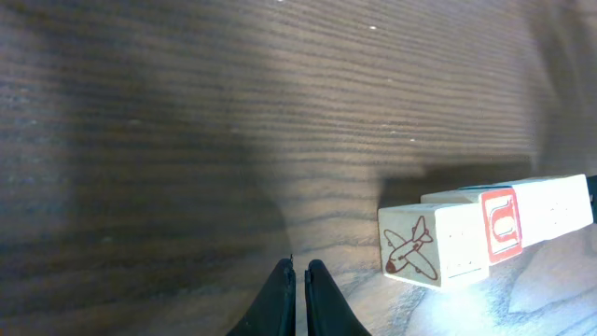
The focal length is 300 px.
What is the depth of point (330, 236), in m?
0.122
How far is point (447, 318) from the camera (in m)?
0.154
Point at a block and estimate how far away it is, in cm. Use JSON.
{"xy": [432, 234], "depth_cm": 11.1}
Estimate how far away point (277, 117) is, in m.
0.116
